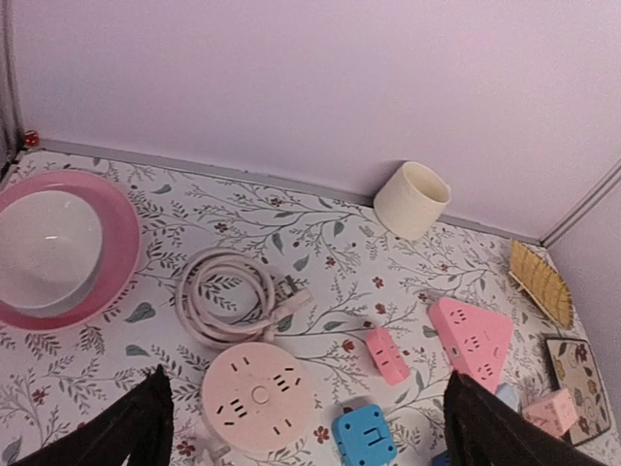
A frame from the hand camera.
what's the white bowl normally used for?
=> It's normally used to hold food.
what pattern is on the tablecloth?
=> flowers, leaves and stems
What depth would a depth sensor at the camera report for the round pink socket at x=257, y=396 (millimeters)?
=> 253 millimeters
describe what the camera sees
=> Dark gripper fingers are over a table against a plain wall, with a bowl on a pink plate, a coiled cable, a round pink item, a white cup and some pink and blue pieces.
